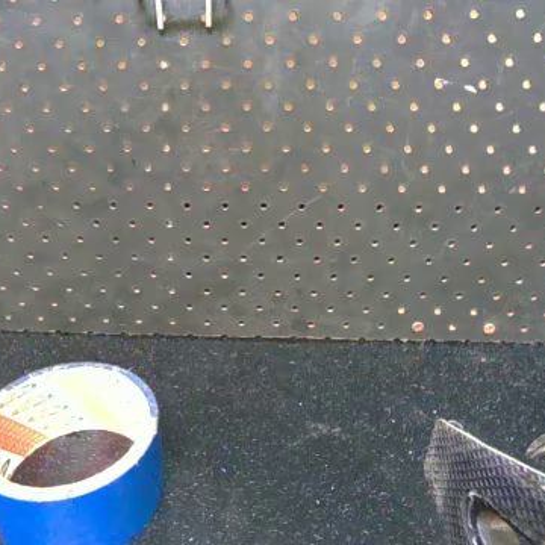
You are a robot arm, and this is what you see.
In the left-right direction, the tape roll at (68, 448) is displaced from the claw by 8.1 centimetres to the left.
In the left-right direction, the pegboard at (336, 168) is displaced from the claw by 8.3 centimetres to the right.
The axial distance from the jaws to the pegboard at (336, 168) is 24.5 centimetres.
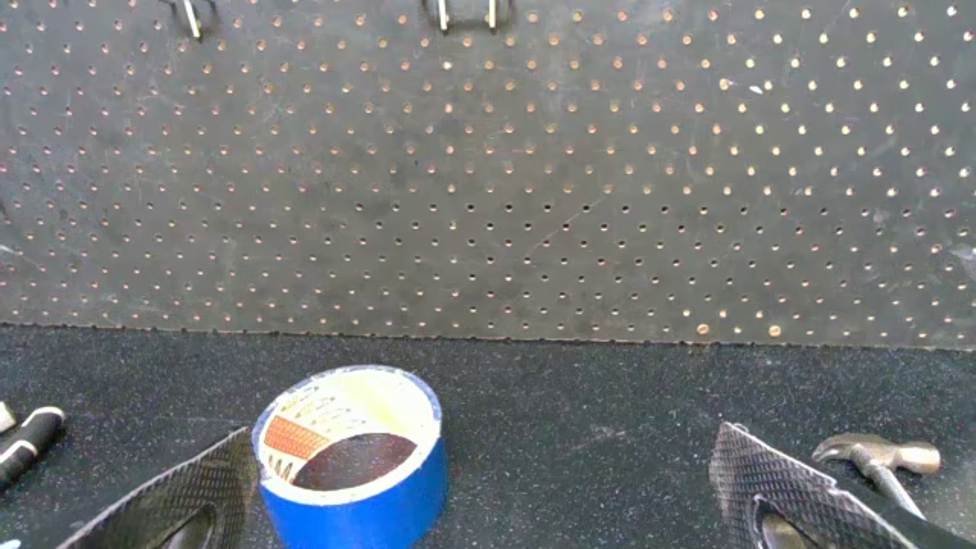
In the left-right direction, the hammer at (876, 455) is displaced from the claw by 20.7 centimetres to the right.
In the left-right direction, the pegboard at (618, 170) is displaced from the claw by 8.1 centimetres to the right.
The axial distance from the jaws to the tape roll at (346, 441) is 14.1 centimetres.
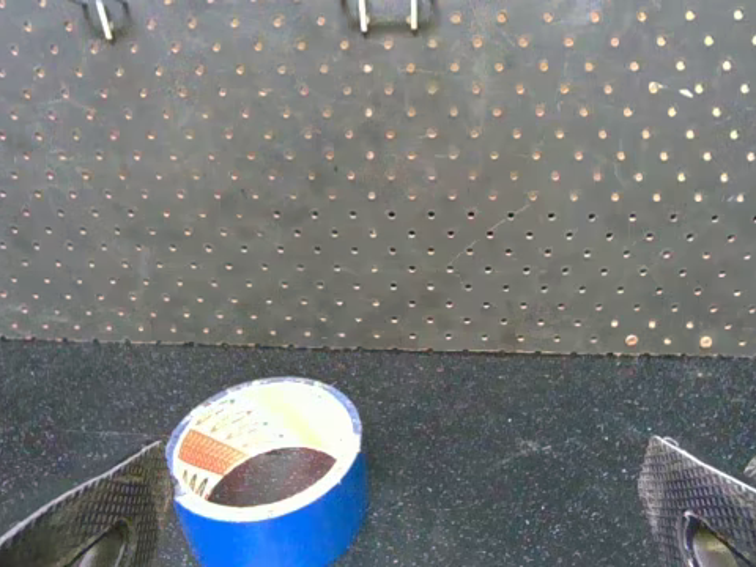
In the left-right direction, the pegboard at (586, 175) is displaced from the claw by 10.7 centimetres to the right.
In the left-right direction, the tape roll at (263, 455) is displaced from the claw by 8.5 centimetres to the left.
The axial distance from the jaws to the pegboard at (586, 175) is 24.5 centimetres.
